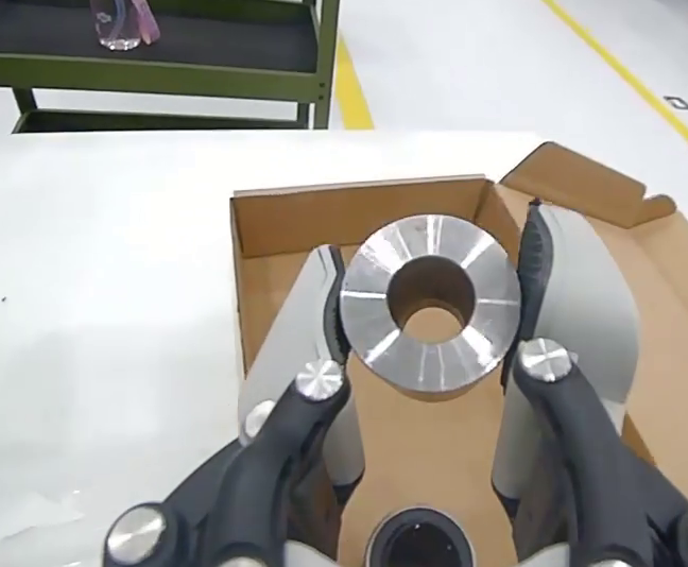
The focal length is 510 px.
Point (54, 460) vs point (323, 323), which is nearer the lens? The nearer one is point (323, 323).
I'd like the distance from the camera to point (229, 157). Close to 515 mm.
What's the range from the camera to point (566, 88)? It's about 1789 mm away.
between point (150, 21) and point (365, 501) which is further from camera Point (150, 21) sits farther back.
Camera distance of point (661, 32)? Roughly 2277 mm from the viewpoint.
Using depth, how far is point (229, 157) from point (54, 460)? Roughly 294 mm.
